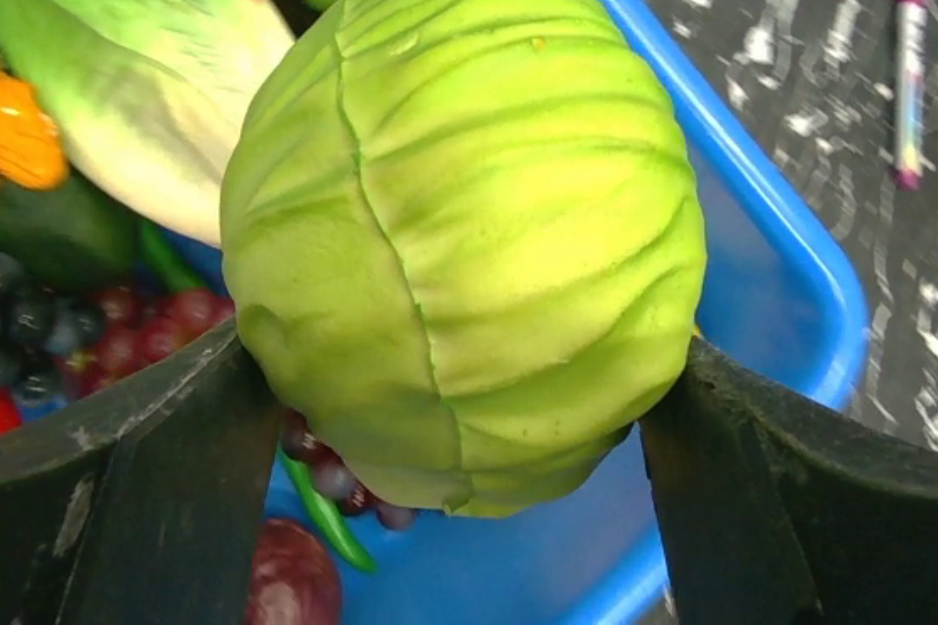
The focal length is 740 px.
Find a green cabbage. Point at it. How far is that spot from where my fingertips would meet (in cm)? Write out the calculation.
Where the fingertips would meet: pixel (459, 318), depth ≈ 14.9 cm
Green cabbage: pixel (464, 251), depth ≈ 9.0 cm
Forward = object depth − fingertip depth = 9.0 − 14.9 = -5.9 cm
Right of the fingertips ≈ 0.1 cm
Down from the fingertips ≈ -1.6 cm
Distance = √(forward² + right² + down²) = √((-5.9)² + 0.1² + (-1.6)²) = 6.1 cm
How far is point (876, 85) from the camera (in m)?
0.402
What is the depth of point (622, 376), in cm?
9.9
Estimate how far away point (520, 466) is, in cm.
10.1
